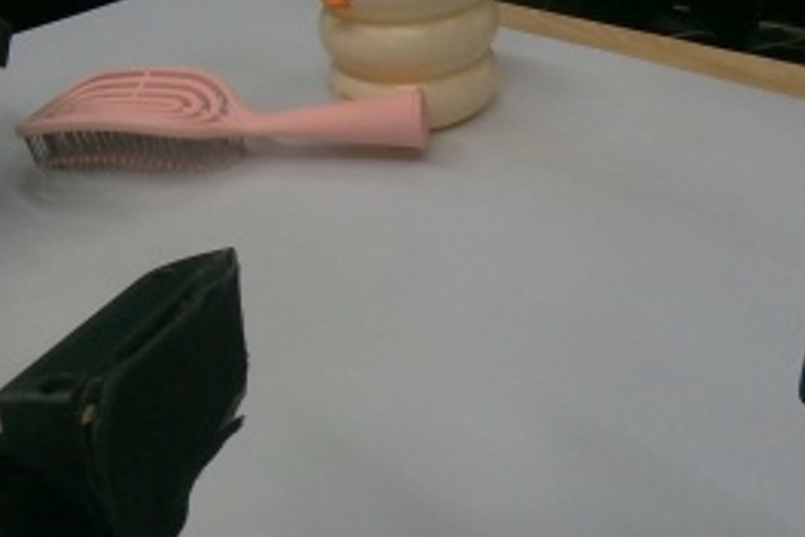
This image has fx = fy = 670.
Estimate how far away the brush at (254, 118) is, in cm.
35.3
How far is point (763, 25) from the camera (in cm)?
172.9
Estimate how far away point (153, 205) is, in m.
0.334
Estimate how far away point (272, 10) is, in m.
0.556
